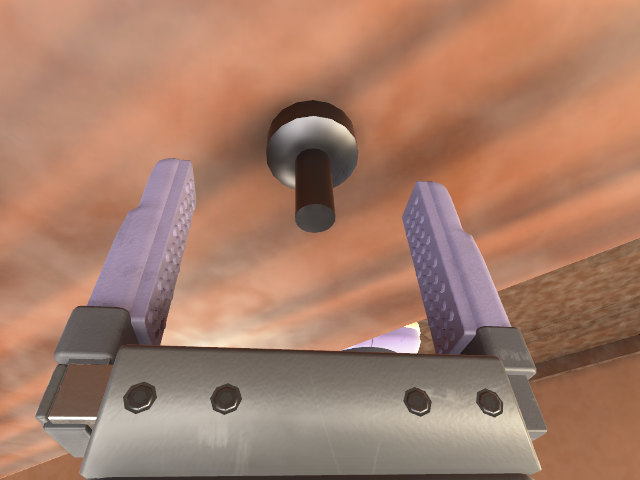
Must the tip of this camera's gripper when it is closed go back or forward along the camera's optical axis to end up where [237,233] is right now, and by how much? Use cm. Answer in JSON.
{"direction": "forward", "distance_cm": 5.0}

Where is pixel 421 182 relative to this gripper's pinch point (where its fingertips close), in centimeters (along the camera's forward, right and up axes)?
(-0.3, 3.7, 0.2)

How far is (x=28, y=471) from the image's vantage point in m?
2.61

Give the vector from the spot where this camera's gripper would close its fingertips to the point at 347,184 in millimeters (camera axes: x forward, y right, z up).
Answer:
(32, 16, 6)

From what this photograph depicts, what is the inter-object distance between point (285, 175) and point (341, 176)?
0.065 feet

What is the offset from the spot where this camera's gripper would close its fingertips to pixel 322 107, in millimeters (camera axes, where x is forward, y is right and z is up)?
(2, 6, 27)

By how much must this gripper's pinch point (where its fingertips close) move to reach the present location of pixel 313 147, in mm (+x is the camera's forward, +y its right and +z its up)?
(2, 3, 14)

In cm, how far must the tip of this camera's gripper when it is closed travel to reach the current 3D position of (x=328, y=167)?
1.1

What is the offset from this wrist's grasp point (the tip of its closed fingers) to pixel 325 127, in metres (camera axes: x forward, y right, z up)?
(-0.001, 0.007, 0.020)

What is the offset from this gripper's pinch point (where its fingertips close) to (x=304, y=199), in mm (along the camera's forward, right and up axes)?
(-13, 0, -4)

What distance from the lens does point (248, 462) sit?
0.06 metres

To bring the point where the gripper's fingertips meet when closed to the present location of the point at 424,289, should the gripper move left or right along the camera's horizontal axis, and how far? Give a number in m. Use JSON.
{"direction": "right", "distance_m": 0.035}

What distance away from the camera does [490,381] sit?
0.07m

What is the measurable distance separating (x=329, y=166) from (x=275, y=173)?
0.02 meters

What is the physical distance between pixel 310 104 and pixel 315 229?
43 mm

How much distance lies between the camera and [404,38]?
12.0 centimetres

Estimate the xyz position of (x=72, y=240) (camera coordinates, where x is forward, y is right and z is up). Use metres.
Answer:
(0.179, -0.110, 0.000)

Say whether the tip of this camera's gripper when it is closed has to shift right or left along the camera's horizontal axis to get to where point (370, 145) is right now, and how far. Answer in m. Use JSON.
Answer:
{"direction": "right", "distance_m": 0.023}

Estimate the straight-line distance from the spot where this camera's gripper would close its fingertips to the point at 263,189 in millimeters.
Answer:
37

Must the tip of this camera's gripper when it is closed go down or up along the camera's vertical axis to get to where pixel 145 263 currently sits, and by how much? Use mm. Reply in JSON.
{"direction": "down", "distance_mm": 21}
